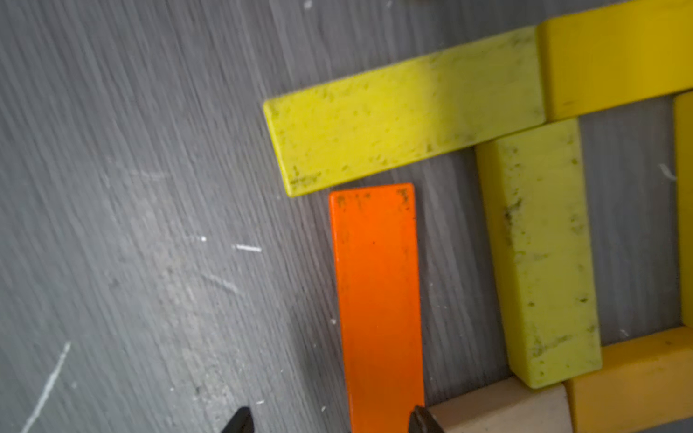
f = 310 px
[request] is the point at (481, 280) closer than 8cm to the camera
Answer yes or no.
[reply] No.
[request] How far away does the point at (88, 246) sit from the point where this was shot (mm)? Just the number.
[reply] 108
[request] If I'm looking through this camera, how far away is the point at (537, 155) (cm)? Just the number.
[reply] 10.6
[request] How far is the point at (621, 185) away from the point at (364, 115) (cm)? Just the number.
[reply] 10.7
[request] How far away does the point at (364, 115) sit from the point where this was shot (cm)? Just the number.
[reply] 9.9
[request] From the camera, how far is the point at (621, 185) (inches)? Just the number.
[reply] 4.9
